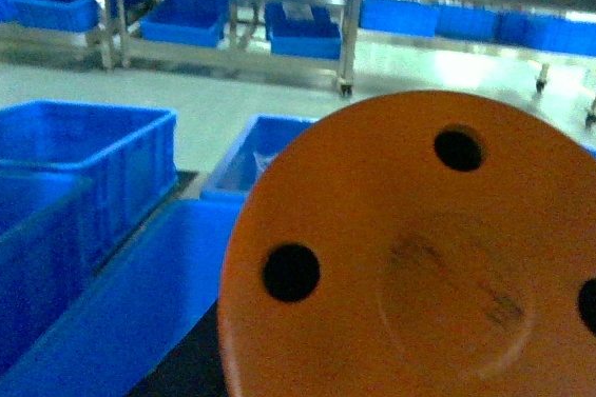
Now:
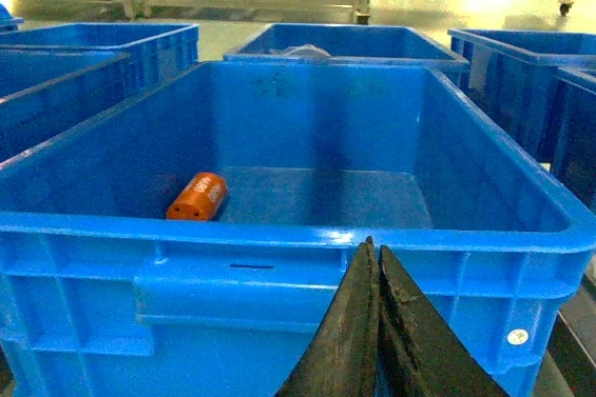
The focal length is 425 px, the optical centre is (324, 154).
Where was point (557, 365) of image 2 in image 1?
out of view
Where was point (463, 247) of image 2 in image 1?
out of view
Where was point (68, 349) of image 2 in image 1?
out of view
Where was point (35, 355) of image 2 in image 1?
out of view
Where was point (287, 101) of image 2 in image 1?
hidden
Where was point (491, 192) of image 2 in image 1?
out of view
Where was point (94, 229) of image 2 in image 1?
out of view
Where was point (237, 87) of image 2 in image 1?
[215, 232]
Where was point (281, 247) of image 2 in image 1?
out of view
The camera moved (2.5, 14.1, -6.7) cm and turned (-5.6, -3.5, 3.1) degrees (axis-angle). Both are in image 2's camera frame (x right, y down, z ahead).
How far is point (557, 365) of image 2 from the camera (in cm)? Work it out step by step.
In image 1: out of view, so can't triangulate
Depth by eye ≈ 32.7 cm
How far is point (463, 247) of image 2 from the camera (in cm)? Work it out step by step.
In image 1: out of view, so can't triangulate
Depth by eye ≈ 17.8 cm
